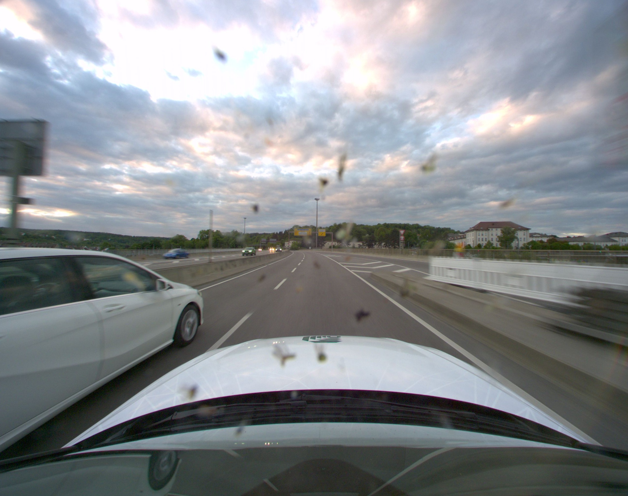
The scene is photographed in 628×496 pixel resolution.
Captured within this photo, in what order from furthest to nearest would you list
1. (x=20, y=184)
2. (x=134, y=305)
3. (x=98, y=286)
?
1. (x=20, y=184)
2. (x=134, y=305)
3. (x=98, y=286)

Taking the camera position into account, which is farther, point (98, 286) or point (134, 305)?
point (134, 305)

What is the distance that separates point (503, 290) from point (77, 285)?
349 inches

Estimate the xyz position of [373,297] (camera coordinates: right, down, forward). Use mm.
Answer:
(1671, 1512, 7071)

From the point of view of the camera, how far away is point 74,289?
7.10 feet

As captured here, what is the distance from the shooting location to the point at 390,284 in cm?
850

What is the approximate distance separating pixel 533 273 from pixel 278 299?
6.82 metres

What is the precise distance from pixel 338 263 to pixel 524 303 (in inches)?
682

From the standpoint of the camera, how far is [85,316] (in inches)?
85.0

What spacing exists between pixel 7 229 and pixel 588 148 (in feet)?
68.3

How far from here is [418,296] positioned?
6155 millimetres

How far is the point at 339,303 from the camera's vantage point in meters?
6.43

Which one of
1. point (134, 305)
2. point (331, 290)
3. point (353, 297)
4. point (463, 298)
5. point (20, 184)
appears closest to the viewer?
point (134, 305)

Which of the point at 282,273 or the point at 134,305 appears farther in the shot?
the point at 282,273

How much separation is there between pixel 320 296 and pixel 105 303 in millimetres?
5712

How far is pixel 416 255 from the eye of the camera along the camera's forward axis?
26.8m

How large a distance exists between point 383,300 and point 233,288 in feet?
19.2

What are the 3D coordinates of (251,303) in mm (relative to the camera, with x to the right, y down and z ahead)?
(-1894, 1570, 6620)

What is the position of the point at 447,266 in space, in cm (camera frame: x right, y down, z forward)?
(482, 74, 873)

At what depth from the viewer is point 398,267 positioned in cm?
1671

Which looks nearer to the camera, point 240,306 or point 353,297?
point 240,306

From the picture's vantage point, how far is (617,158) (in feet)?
8.07

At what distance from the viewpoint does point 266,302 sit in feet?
22.0
